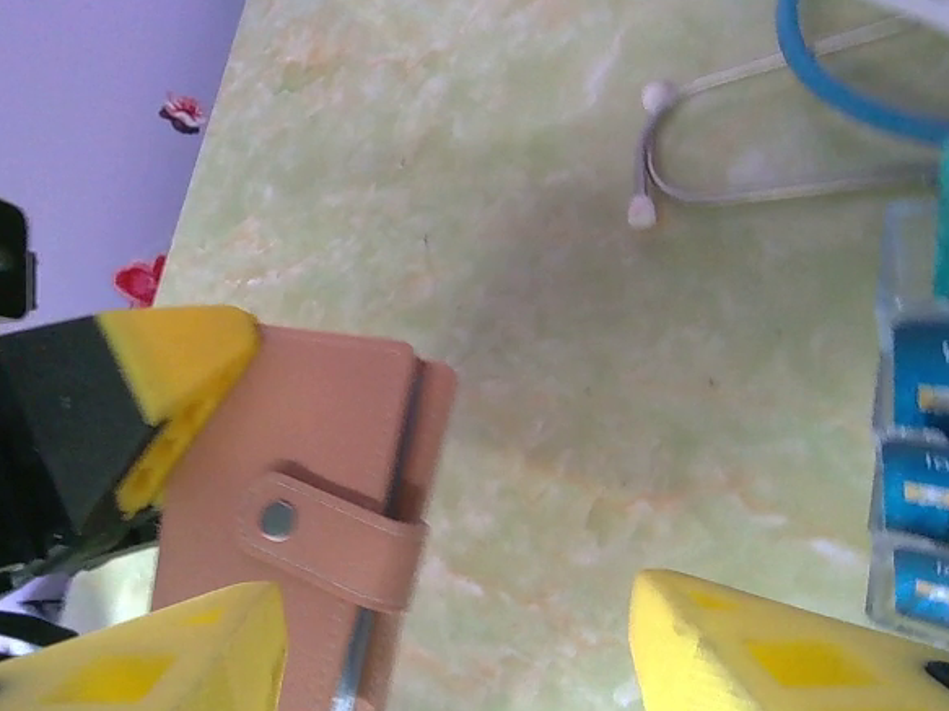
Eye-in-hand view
Which side should I shove the blue tube from, right or left, so it slides out of the frame across the closer side edge? -> left
Nudging the card holder at (300, 490) so it sits further from the image's vertical centre line means moving it which way, left or right? -> left
